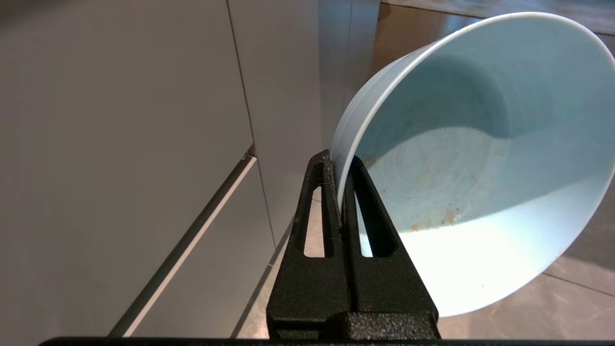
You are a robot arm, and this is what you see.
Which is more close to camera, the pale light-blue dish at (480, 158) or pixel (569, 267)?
the pale light-blue dish at (480, 158)
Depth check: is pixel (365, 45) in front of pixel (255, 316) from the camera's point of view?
no
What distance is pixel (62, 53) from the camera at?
200 mm
